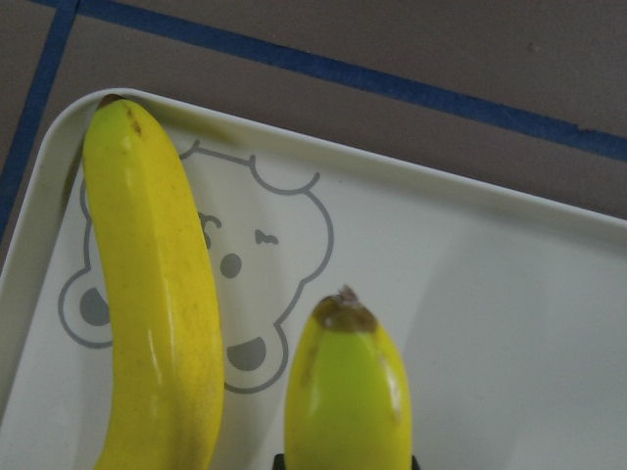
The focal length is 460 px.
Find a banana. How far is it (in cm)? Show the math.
Location: (168, 366)
Edges: (105, 284), (213, 280)
Apparent span = √((213 - 105)² + (284 - 280)²) = 108 px
Actual span ≈ 3.9 cm
Depth = focal length · actual span / apparent span = 460 · 3.9 / 108 = 16.6 cm
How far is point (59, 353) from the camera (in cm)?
19.6
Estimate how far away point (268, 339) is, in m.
0.193
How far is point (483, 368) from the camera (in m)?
0.187
